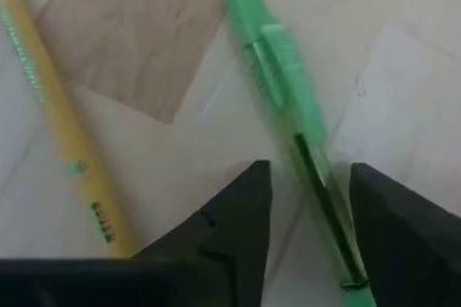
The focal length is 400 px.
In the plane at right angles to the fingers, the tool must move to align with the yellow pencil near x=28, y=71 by 7.0 cm left and 3.1 cm up.
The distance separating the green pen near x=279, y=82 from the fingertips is 2.8 cm.
